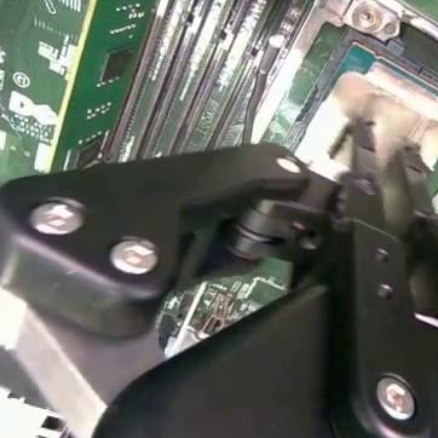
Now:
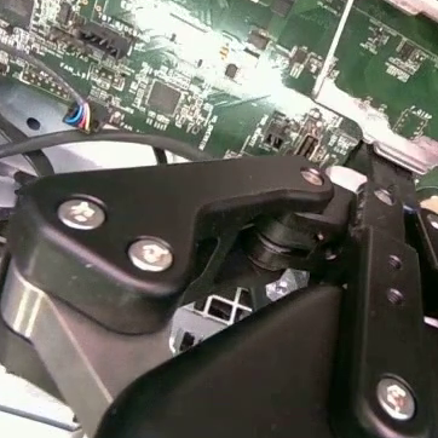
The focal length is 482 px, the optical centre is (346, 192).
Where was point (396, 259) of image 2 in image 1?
on the gripper
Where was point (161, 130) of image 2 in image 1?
hidden
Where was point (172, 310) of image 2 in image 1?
on the gripper
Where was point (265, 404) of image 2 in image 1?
on the gripper
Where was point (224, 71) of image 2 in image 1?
hidden
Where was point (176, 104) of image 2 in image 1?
hidden
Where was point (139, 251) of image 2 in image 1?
on the gripper
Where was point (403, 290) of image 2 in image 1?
on the gripper
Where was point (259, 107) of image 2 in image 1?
hidden
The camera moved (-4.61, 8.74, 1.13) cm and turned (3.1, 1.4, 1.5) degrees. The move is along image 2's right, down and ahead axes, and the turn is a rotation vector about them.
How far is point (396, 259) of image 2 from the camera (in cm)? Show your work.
Same point in image 1: it moves with the camera, so can't triangulate
Depth ≈ 9.5 cm
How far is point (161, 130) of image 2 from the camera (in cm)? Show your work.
Same point in image 1: hidden, so can't triangulate
Depth ≈ 19.8 cm
